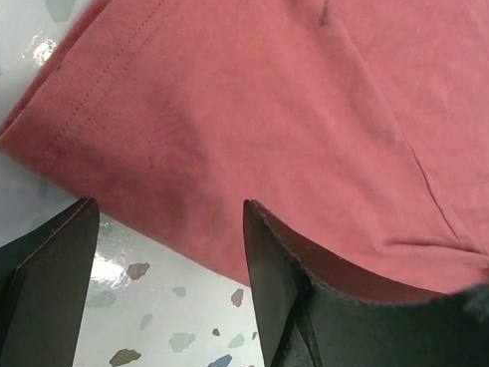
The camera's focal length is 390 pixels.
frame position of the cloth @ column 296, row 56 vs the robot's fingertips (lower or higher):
higher
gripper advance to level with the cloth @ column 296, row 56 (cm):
9
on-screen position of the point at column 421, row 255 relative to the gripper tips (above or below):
below
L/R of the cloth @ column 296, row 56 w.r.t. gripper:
right
